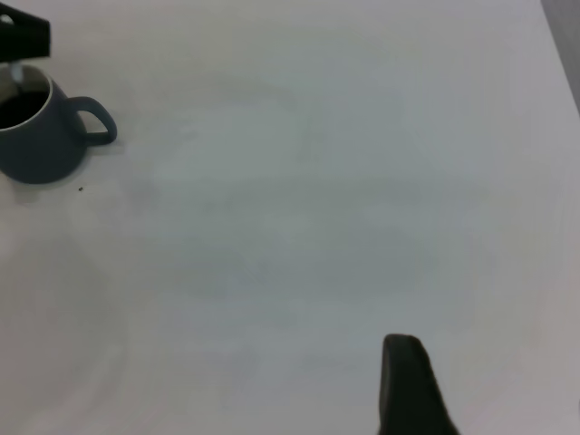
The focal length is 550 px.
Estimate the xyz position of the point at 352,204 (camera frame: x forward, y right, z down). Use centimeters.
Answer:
(55.5, 6.8, -1.8)

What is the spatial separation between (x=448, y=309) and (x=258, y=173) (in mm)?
229

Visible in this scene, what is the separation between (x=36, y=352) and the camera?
1.587 feet

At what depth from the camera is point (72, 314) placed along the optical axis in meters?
0.500

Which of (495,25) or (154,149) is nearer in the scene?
(154,149)

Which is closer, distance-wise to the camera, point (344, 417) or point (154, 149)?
point (344, 417)

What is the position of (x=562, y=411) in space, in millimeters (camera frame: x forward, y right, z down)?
(460, 229, 157)

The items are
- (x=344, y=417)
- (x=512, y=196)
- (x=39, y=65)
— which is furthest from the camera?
(x=39, y=65)

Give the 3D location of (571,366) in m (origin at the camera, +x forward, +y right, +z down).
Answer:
(0.478, 0.246, 0.124)

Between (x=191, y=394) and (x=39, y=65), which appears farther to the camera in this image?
(x=39, y=65)

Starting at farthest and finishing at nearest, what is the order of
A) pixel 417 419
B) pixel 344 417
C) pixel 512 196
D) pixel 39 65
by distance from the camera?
pixel 39 65
pixel 512 196
pixel 344 417
pixel 417 419

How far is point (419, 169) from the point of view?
57.6 centimetres

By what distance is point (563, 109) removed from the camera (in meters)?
0.614

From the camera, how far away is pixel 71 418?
45.6cm

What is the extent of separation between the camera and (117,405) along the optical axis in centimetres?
46.1

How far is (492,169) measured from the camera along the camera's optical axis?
0.575 m

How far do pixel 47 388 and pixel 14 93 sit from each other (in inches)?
11.30

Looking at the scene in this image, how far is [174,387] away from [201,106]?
0.307 m

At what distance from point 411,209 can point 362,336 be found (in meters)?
0.143

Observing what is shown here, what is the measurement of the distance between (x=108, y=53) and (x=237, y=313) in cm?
36.1

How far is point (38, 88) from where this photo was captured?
54.8cm

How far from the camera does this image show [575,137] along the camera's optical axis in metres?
0.596

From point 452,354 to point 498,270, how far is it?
0.319 feet
